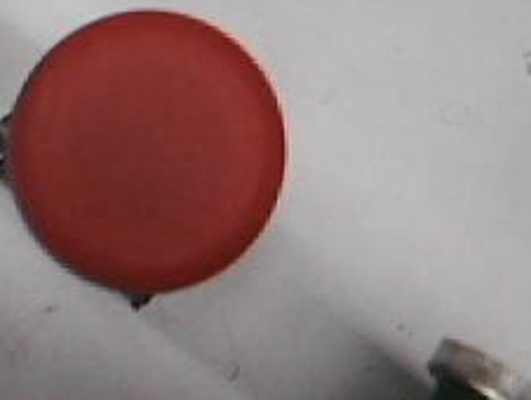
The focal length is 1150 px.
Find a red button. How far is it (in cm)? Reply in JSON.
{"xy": [149, 140], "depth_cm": 15.8}
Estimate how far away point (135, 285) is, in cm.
15.5
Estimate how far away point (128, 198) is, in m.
0.155
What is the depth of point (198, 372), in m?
0.224
